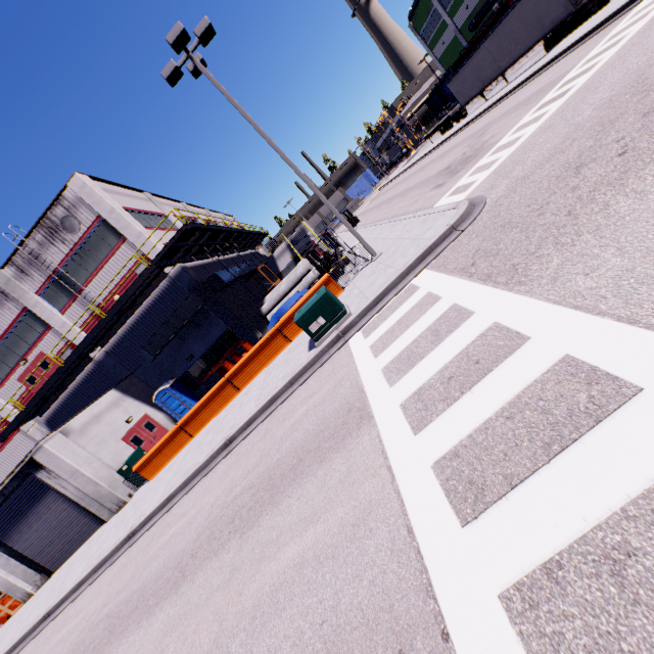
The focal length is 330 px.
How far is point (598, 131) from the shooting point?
683 centimetres

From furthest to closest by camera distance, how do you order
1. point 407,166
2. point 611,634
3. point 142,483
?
1. point 407,166
2. point 142,483
3. point 611,634

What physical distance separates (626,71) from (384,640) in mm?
12611

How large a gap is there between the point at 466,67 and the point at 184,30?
2738 cm

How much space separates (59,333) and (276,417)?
68.9 feet

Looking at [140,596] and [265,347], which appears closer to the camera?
[140,596]

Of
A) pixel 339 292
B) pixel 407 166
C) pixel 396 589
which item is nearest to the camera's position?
pixel 396 589

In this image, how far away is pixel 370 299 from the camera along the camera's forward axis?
31.2 feet

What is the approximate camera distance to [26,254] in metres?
20.6

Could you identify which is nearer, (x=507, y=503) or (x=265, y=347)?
(x=507, y=503)

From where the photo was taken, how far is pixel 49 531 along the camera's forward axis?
1686 centimetres

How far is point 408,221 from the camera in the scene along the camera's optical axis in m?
14.2

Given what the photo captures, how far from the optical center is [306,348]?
11258 mm

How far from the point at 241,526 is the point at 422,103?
92236mm

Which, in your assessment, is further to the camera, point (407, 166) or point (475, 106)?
point (407, 166)

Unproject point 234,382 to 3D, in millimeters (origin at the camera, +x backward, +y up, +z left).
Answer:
(-14672, -2499, 4149)

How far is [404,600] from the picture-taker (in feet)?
9.27

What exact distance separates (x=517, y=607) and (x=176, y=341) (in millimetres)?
23345

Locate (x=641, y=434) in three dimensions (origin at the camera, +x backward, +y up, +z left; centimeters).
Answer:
(-240, -79, -231)

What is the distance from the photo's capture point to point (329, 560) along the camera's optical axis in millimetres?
3805

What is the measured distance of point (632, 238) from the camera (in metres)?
3.89

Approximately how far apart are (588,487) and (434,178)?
66.6ft

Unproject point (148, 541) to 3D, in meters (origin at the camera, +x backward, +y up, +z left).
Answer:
(-9.77, -6.40, 5.33)
